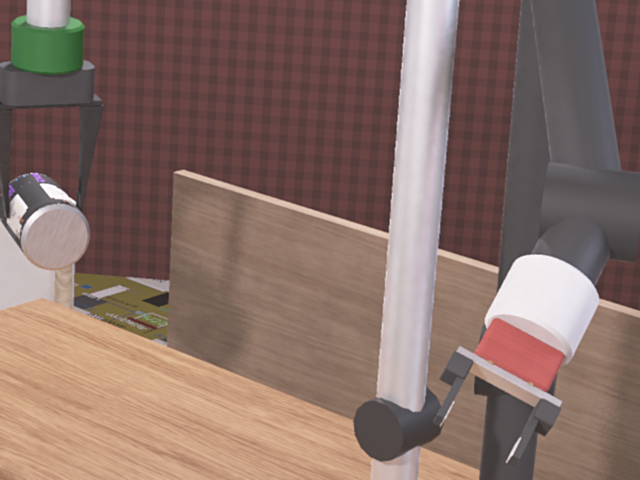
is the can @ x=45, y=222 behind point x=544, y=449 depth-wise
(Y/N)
N
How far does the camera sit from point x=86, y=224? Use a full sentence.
In this image, the depth of point x=86, y=224 is roughly 1.87 meters.
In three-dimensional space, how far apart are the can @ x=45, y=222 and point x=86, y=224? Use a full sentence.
Measured point to point, the can @ x=45, y=222 and point x=86, y=224 are 0.05 meters apart.
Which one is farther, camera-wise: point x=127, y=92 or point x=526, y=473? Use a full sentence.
From the camera's viewpoint, the farther of point x=127, y=92 and point x=526, y=473 is point x=127, y=92.
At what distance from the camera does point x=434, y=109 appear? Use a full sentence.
The distance between the lens and point x=434, y=109 is 1.53 meters.
